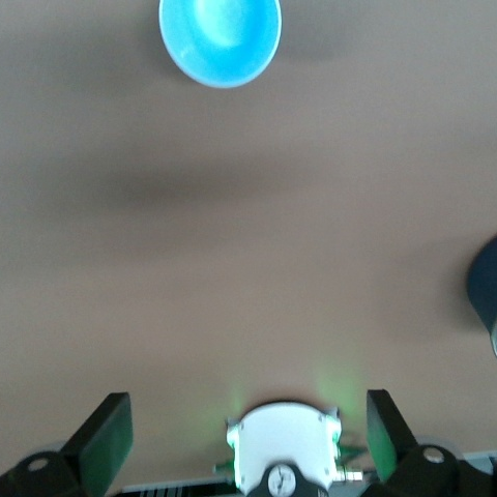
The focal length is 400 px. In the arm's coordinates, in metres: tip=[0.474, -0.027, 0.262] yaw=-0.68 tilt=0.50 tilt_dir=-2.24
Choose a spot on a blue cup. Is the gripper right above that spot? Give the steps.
Blue cup: pixel (220, 40)
Going straight down, the gripper lands at: (259, 151)
Error right in the picture ≈ -0.029 m
Error up in the picture ≈ 0.096 m
Picture right, in the arm's axes = (cos(yaw), sin(yaw)) = (cos(-0.68), sin(-0.68)) = (0.778, -0.629)
Picture up, in the arm's axes = (-sin(yaw), cos(yaw)) = (0.629, 0.778)
Move = error right · picture right + error up · picture up = -0.029 · (0.778, -0.629) + 0.096 · (0.629, 0.778) = (0.038, 0.093) m
Target = tip + move = (0.474, -0.027) + (0.038, 0.093) = (0.512, 0.066) m
Length of the move = √(0.038² + 0.093²) = 0.100 m
Lined up (within 0.02 m)? 0.100 ≥ 0.02, so no
